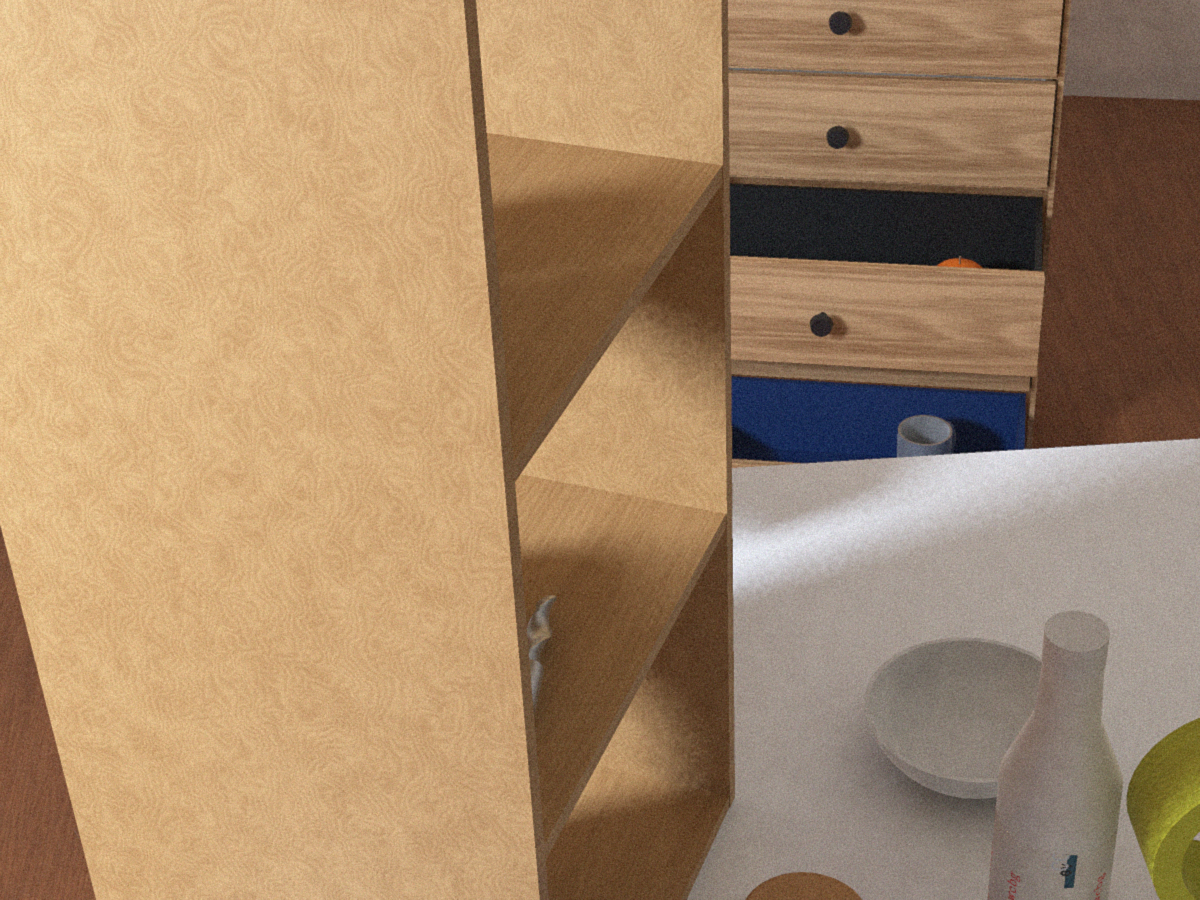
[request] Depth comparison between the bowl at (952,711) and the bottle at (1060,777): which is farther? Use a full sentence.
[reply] In this photo, of the bowl at (952,711) and the bottle at (1060,777), the more distant one is the bowl.
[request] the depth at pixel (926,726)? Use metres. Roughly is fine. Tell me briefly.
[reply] In camera coordinates, pixel (926,726) has a depth of 1.3 m.
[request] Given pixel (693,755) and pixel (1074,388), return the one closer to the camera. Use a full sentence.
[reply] Between pixel (693,755) and pixel (1074,388), the one that comes first in depth is pixel (693,755).
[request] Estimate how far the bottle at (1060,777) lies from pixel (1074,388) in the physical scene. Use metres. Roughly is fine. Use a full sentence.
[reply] As the crow flies, pixel (1074,388) to the bottle at (1060,777) is 2.1 m.
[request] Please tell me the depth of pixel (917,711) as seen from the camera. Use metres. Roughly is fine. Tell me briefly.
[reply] From the lens, pixel (917,711) is about 1.3 m away.
